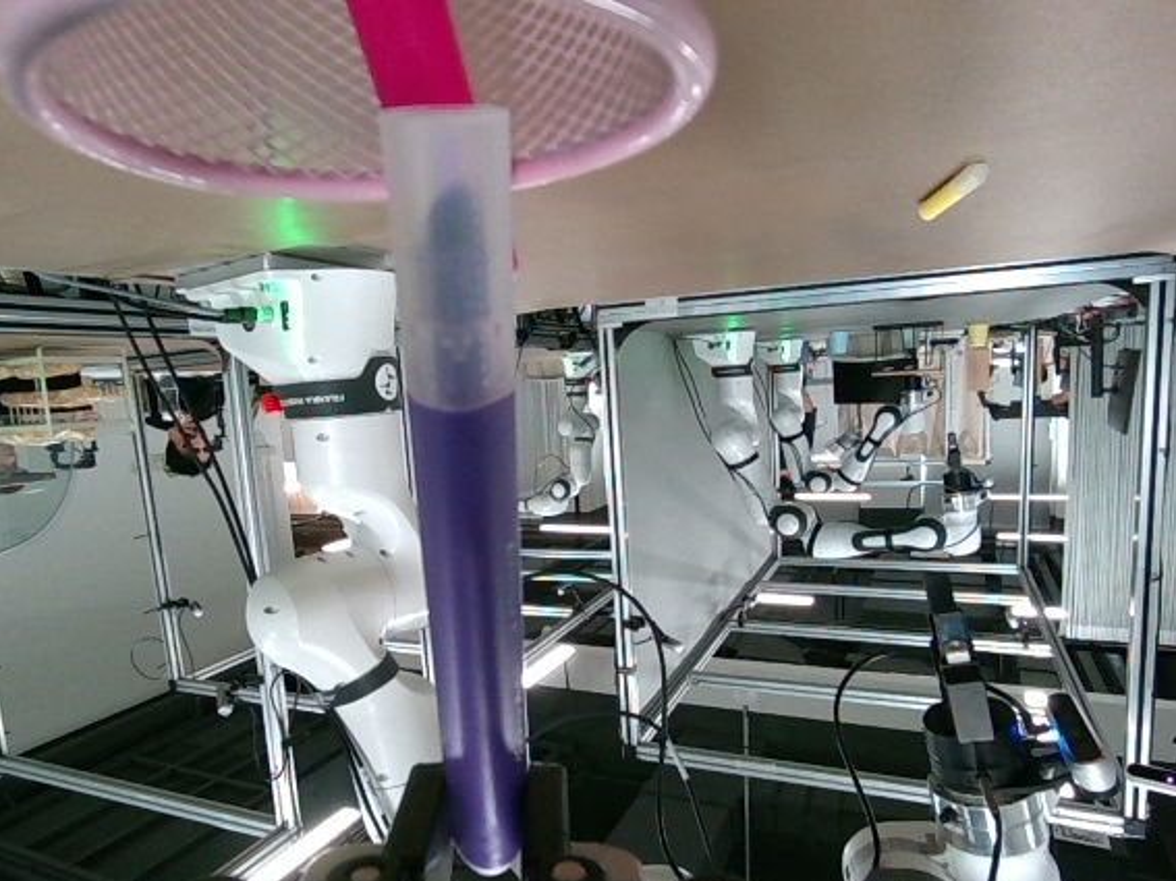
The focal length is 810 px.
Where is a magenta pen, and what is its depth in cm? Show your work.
Pixel: (409, 52)
Endpoints: (367, 64), (457, 40)
Apparent size = √((457 − 367)² + (64 − 40)²) = 93 px
Physical size ≈ 1.1 cm
Distance = focal length × physical size / apparent size = 810 × 1.1 / 93 = 9.6 cm
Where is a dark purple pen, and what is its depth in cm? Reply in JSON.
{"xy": [467, 622], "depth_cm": 11.7}
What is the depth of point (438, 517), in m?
0.109
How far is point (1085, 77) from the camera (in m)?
0.393
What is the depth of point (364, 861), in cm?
12.0
